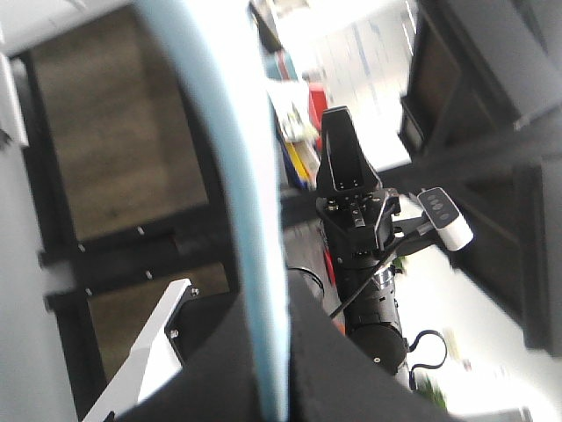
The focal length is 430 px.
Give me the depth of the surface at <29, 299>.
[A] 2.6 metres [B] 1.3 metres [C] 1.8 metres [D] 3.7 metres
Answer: B
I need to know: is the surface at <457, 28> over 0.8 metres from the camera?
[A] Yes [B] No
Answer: A
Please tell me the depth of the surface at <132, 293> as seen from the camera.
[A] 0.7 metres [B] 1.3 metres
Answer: B
